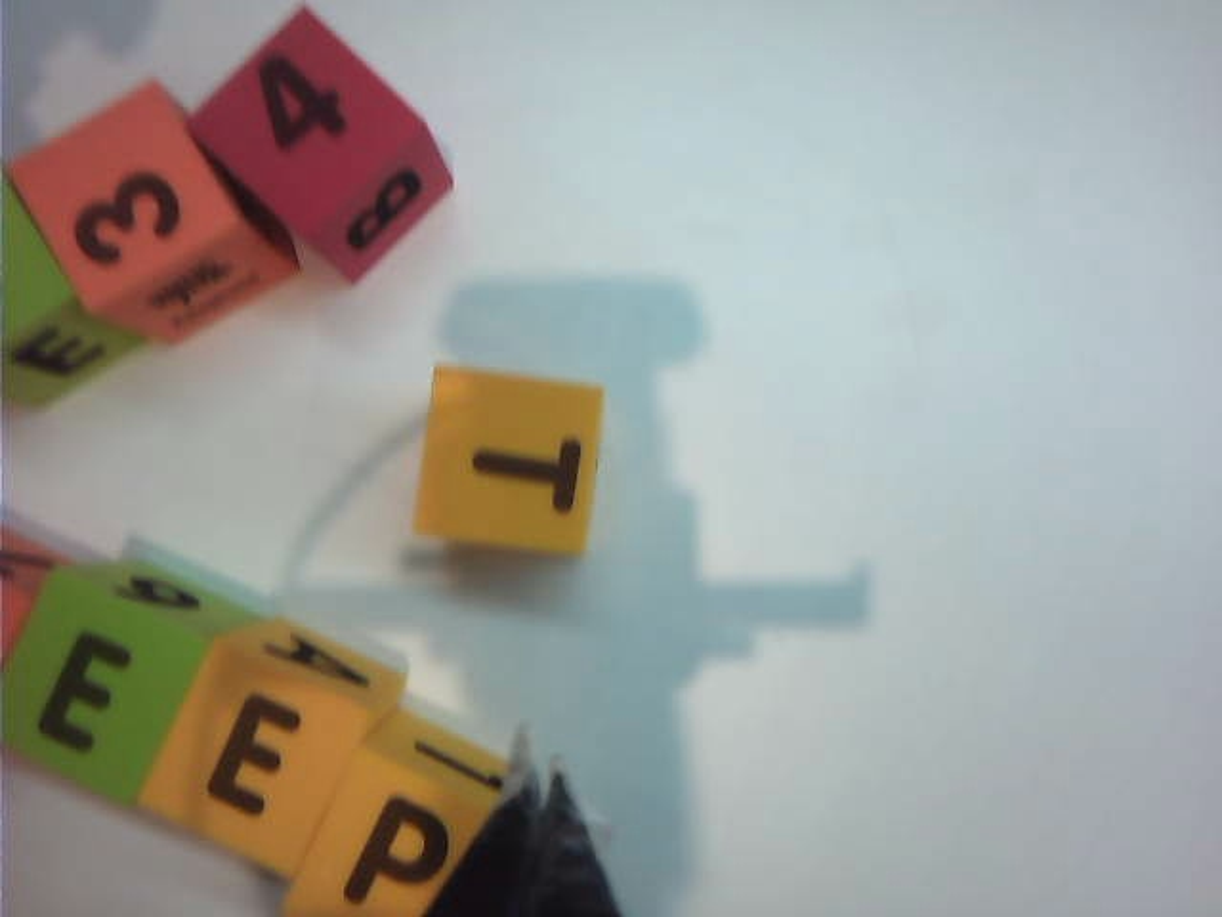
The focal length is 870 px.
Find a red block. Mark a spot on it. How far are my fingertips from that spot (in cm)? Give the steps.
Where the fingertips would meet: at (541, 793), depth: about 9.6 cm
Red block: at (308, 125), depth: about 25.5 cm
Ahead = object depth - fingertip depth = 25.5 - 9.6 = 15.9 cm
Right of the fingertips: about -8.3 cm
Down from the fingertips: about -13.4 cm
Distance = sqrt(ahead^2 + right^2 + down^2) = sqrt(15.9^2 + (-8.3)^2 + (-13.4)^2) = 22.4 cm
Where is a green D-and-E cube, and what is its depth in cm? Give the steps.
Position in the image: (117, 639)
Opposite edges: (64, 773), (164, 573)
Span in pixels = sqrt((164 - 64)^2 + (773 - 573)^2) = 224 px
Real span: about 6.4 cm
Depth = focal length * real span / span in pixels = 870 * 6.4 / 224 = 24.9 cm
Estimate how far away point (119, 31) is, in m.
0.306
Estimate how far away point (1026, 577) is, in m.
0.305
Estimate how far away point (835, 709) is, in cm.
30.0
